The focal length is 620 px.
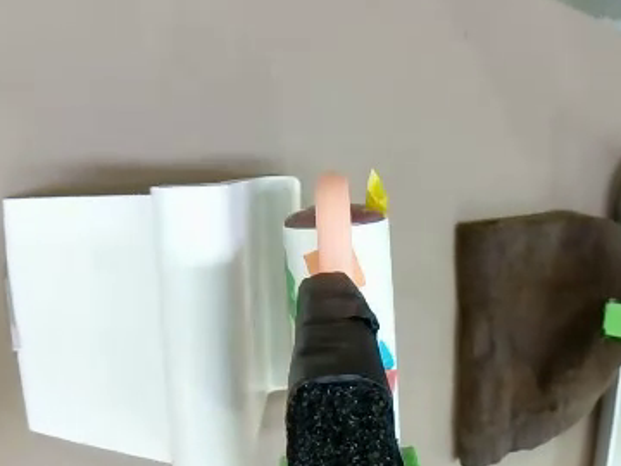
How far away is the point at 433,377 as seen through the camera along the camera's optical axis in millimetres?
376

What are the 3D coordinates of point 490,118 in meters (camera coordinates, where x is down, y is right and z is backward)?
(-0.076, 0.114, -0.384)

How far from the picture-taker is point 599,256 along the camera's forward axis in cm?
41.4

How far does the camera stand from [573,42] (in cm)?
42.7

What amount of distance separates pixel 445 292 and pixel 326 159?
0.117 meters

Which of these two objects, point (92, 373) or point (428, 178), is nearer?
point (92, 373)

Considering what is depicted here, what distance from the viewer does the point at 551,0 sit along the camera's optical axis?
1.342 feet

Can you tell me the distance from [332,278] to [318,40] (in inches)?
6.99

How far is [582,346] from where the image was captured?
41.0 centimetres

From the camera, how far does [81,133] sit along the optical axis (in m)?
0.257

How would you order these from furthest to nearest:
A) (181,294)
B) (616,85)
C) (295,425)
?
(616,85) → (181,294) → (295,425)

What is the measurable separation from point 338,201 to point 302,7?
0.476 feet

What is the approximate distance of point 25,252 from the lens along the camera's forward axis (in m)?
0.238

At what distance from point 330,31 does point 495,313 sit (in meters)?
0.201

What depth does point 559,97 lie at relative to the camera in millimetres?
420

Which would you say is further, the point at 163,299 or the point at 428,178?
the point at 428,178

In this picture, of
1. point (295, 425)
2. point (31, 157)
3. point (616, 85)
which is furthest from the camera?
point (616, 85)

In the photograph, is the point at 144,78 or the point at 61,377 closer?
the point at 61,377

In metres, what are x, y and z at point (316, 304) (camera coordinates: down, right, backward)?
(0.018, 0.001, -0.155)

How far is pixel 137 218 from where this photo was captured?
21.5 cm

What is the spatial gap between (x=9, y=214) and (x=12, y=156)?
0.025 meters

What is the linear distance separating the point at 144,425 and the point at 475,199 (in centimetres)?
24.9

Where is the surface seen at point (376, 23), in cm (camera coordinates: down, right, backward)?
(-11.7, 3.6, -33.3)
